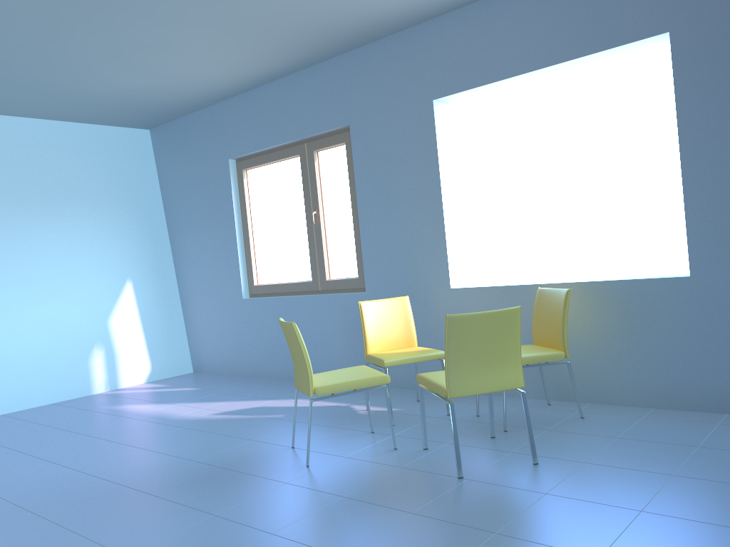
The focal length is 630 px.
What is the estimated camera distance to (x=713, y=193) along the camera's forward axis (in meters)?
3.18

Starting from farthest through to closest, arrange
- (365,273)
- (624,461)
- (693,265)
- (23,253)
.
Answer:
1. (23,253)
2. (365,273)
3. (693,265)
4. (624,461)

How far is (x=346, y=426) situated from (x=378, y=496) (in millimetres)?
1129

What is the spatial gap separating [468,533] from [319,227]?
3262mm

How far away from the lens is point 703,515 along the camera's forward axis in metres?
2.12

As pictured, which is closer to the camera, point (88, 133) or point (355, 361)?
point (355, 361)

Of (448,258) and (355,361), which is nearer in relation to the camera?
(448,258)

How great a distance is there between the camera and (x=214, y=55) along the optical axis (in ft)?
14.6

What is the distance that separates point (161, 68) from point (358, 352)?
257 centimetres

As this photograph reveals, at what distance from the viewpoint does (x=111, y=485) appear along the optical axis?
3.04m

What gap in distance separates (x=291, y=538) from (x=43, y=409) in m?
3.75

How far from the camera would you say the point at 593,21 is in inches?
138

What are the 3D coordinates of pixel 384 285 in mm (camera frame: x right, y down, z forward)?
(143, 86, 4622)

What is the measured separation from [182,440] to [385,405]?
1.28m

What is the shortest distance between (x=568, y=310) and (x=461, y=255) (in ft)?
3.69

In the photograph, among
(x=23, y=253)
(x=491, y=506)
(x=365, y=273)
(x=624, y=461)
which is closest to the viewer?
(x=491, y=506)

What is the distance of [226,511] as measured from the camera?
2.57 m

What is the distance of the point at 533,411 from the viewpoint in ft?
11.9

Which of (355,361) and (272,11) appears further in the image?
(355,361)

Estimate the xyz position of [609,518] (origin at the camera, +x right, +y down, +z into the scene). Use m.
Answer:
(0.84, 0.84, 2.16)

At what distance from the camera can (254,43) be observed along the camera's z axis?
4.31 m

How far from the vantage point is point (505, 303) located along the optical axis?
3988 millimetres

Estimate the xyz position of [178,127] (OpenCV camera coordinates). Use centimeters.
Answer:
(-181, -142, 615)
